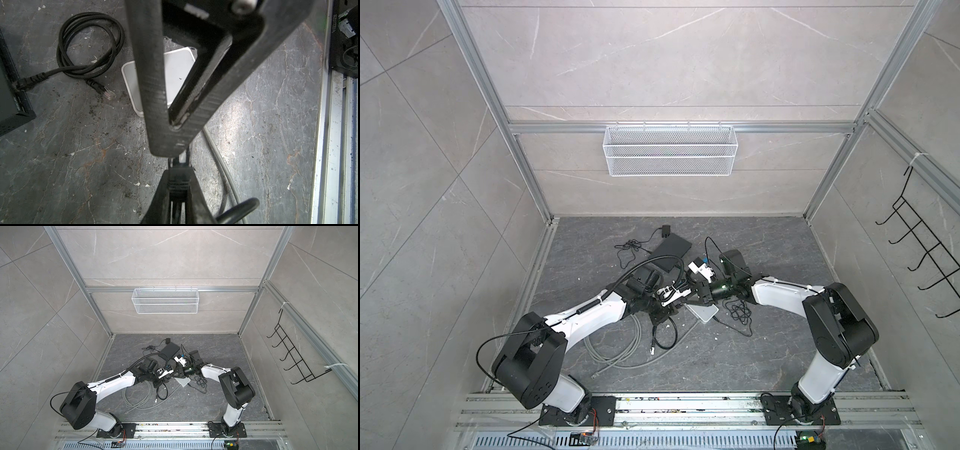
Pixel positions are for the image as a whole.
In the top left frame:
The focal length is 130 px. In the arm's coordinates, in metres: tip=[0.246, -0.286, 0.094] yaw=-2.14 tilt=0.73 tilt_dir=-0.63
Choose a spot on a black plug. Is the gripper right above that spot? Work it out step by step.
Black plug: at (178, 186)
Where the gripper would land: (174, 162)
Error right in the picture ≈ -0.001 m
Error up in the picture ≈ 0.001 m
Picture right, in the arm's axes = (cos(yaw), sin(yaw)) = (cos(-2.14), sin(-2.14)) = (-0.539, -0.842)
Picture up, in the arm's axes = (-sin(yaw), cos(yaw)) = (0.842, -0.539)
Move = error right · picture right + error up · picture up = -0.001 · (-0.539, -0.842) + 0.001 · (0.842, -0.539) = (0.001, 0.000) m
Target = tip + move = (0.246, -0.286) + (0.001, 0.000) = (0.247, -0.286) m
Distance to move = √(0.001² + 0.000²) = 0.001 m
Lined up (within 0.02 m)? 0.001 < 0.02, so yes
